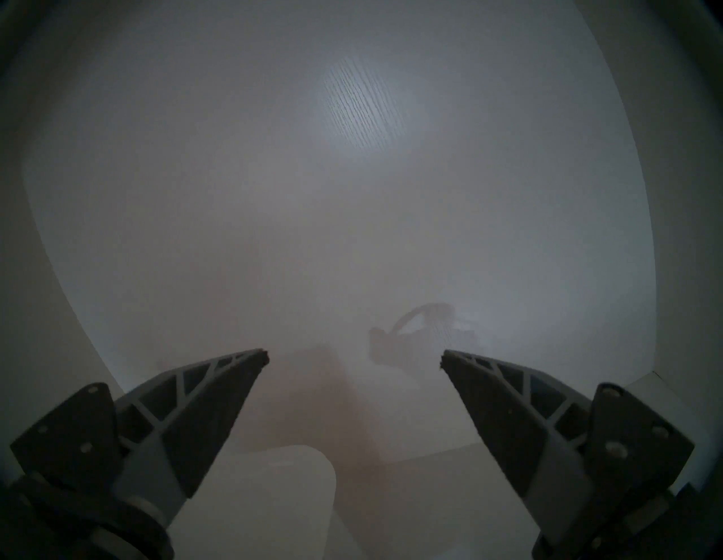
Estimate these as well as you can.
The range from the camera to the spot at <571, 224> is 306 mm.
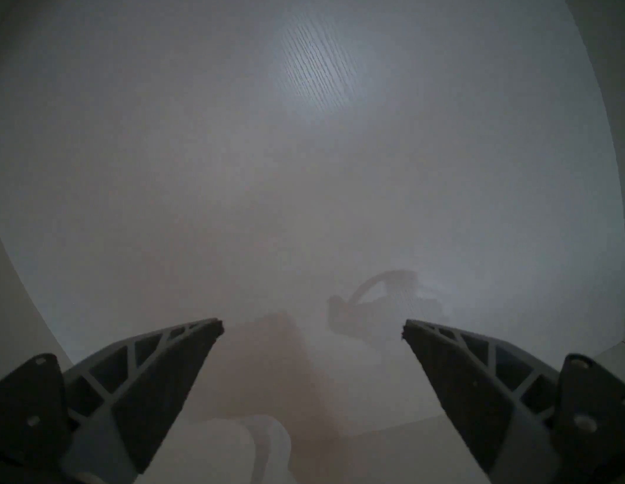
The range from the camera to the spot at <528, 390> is 56 mm.
